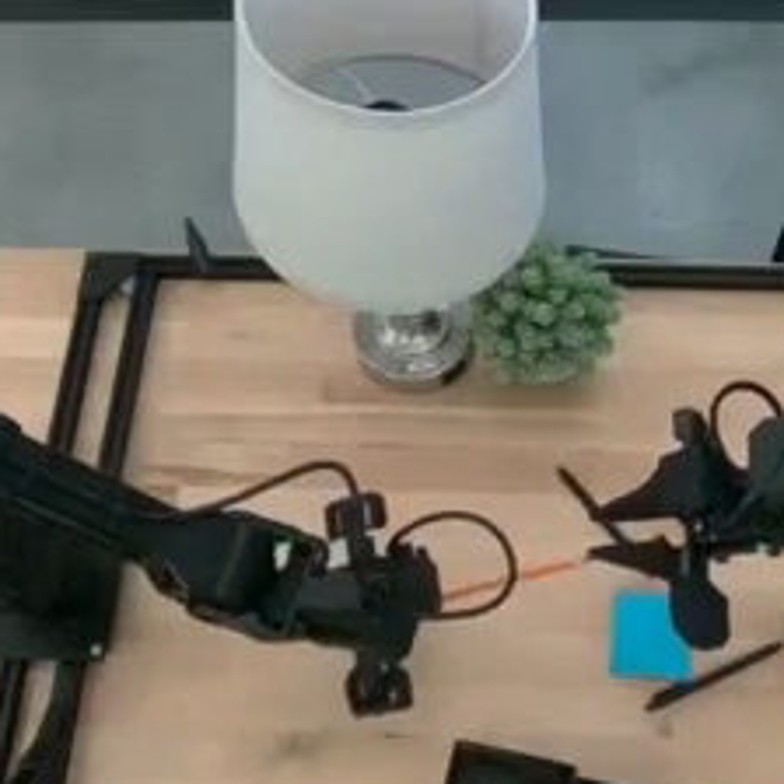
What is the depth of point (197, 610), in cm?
76.7
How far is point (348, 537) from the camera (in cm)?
93.2
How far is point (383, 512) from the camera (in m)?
0.933
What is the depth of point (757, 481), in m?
0.830
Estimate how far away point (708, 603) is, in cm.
80.9
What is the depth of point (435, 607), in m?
0.875
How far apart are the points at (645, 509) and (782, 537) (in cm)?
12.0
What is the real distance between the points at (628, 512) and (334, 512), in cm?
24.8
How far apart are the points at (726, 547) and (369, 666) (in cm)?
30.7
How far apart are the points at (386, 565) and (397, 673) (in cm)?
9.2
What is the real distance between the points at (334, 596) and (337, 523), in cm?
16.6
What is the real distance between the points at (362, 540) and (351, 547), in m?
0.011
